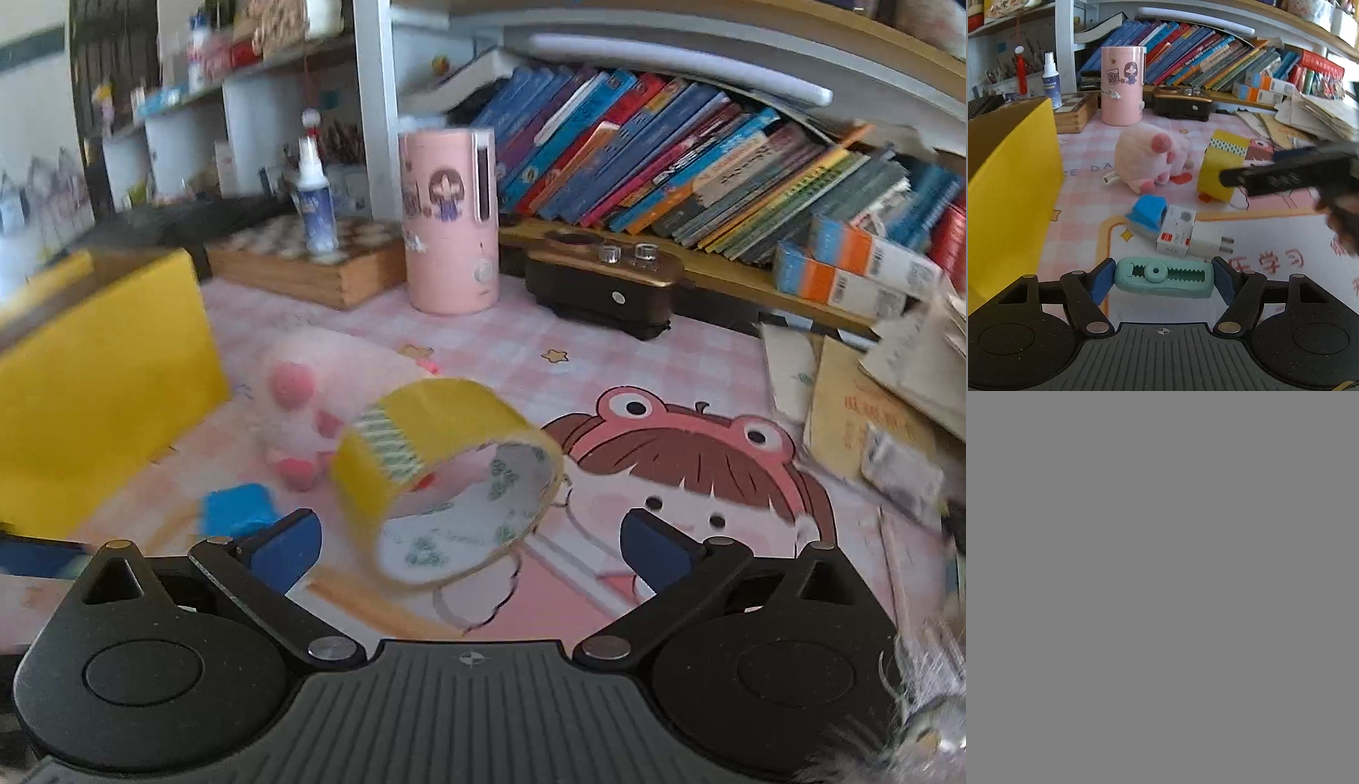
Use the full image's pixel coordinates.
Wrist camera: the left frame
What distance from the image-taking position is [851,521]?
0.663 feet

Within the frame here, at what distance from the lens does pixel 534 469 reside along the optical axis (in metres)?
0.200

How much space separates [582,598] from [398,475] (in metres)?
0.103

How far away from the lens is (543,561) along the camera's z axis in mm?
203

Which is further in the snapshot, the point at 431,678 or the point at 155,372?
the point at 155,372

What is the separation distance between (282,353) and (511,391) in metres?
0.156

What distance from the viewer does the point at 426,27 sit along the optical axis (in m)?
0.449

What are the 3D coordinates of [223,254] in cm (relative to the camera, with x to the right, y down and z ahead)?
(-31.9, -17.2, 49.7)

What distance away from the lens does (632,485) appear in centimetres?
24.1

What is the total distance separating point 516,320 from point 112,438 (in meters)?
0.327

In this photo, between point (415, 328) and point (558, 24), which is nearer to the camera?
point (415, 328)

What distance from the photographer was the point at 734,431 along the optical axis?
10.73 inches

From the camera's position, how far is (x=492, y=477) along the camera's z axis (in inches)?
8.72

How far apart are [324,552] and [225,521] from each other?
51 millimetres

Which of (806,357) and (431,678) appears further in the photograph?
(806,357)

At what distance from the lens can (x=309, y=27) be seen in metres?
0.407

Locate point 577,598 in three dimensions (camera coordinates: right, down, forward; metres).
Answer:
(0.041, 0.090, 0.187)

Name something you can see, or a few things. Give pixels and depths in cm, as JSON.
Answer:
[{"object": "wooden box", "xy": [309, 269], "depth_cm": 42.1}, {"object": "spray bottle", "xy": [315, 199], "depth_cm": 40.4}, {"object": "yellow tape roll", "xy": [422, 436], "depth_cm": 15.6}]
